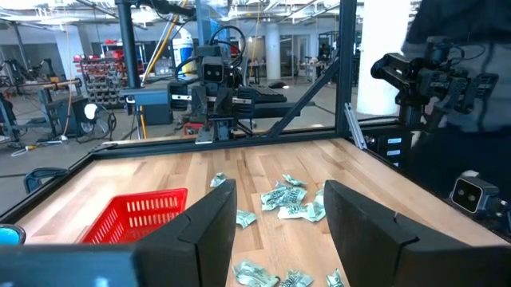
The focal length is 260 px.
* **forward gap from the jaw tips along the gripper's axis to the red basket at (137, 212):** 19.8cm
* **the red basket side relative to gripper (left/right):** left
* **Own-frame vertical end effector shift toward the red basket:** down
